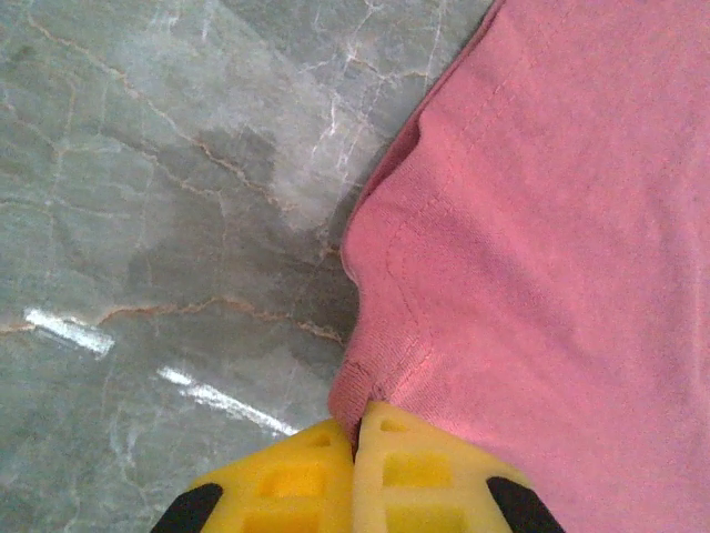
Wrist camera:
- the point at (x=549, y=54) distance from lens: 5.6 inches.
- the point at (x=601, y=144) distance from viewpoint: 6.1 inches.
- the cloth at (x=533, y=244) depth: 5.9 inches.
- more distant of the point at (x=277, y=379) / the point at (x=26, y=267): The point at (x=277, y=379).
- the point at (x=527, y=140) distance from lens: 5.7 inches.
- distance from camera to the point at (x=432, y=150): 5.2 inches.
- the point at (x=113, y=480) z distance from camera: 5.3 inches.
